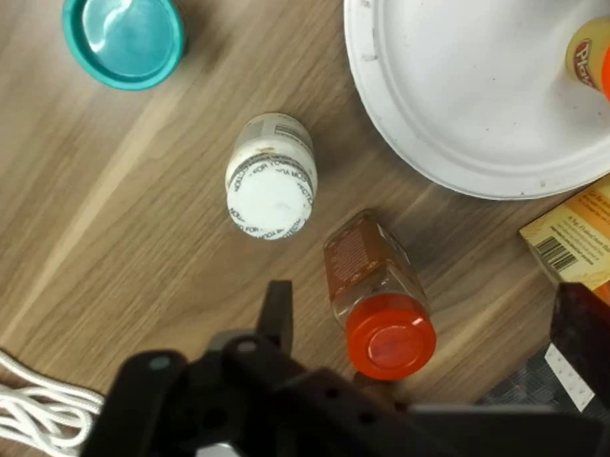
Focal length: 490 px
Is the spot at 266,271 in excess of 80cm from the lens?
no
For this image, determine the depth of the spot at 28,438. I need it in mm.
388
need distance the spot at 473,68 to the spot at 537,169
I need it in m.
0.074
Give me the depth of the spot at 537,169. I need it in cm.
29.3
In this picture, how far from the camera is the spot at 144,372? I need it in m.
0.105
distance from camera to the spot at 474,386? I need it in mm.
391
